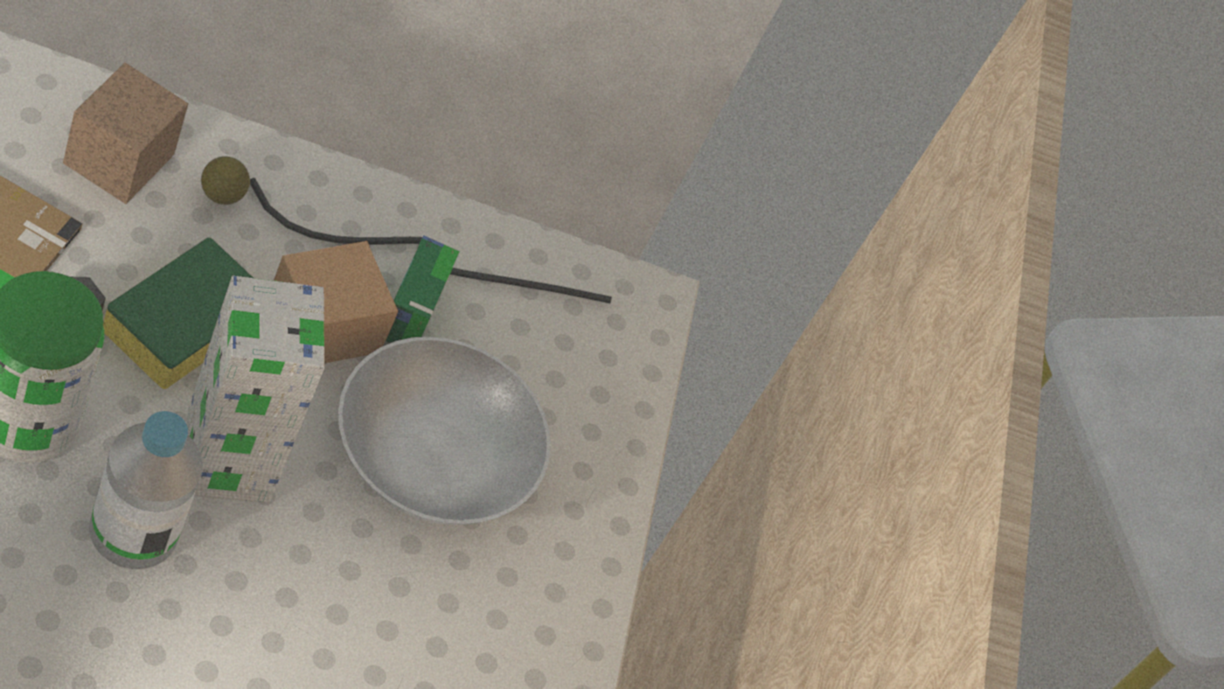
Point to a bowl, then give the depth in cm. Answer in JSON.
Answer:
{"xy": [443, 430], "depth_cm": 190.4}

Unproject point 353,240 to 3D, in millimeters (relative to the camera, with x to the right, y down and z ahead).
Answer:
(-214, -86, 1980)

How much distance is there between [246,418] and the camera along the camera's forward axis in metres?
1.720

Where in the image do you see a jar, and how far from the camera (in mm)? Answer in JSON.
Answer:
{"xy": [45, 363], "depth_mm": 1669}

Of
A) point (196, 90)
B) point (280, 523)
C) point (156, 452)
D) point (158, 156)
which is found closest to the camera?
point (156, 452)

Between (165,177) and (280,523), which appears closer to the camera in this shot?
(280,523)

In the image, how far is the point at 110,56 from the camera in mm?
2450

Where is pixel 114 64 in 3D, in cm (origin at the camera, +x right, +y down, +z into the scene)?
(-51.1, -28.8, 245.8)

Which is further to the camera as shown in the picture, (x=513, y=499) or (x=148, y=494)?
(x=513, y=499)

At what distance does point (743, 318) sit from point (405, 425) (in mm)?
1337

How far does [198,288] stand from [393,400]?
0.578ft

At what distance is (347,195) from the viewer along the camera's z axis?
2012 mm

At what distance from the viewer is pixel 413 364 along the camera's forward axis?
1.904 metres

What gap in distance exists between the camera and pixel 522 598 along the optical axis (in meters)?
1.845

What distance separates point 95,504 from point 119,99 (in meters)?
0.355

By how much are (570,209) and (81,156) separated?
70.2cm

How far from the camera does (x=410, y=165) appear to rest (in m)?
2.499

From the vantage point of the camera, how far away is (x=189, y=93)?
247.2 cm

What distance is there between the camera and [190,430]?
1806 mm
